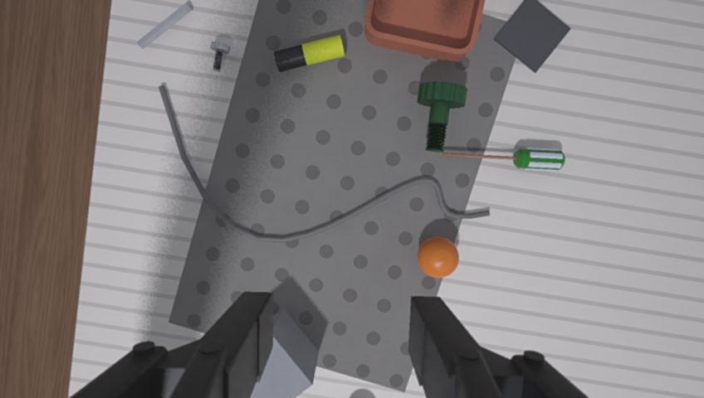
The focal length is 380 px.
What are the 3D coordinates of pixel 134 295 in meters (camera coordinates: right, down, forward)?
(-0.242, 0.108, 0.427)

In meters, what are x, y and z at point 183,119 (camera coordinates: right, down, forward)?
(-0.181, -0.085, 0.413)

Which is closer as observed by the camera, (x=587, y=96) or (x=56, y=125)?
(x=587, y=96)

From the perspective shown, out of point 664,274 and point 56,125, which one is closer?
point 664,274

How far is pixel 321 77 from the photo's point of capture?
40.8cm

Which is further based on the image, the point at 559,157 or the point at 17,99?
the point at 17,99

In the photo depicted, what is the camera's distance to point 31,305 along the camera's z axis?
4.091 feet

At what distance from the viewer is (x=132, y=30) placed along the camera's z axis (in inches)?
15.97

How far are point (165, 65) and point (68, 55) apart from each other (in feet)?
3.540

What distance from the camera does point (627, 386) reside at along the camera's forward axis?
0.435 metres

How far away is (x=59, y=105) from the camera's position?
1.199 m

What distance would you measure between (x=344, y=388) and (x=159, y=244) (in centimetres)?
26.3

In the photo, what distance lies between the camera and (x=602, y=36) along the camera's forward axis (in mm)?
407

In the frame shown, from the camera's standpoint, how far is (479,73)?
408mm

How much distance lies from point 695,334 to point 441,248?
0.318 m

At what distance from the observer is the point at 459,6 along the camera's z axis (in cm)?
40.0

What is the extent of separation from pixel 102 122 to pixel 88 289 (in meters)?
0.186
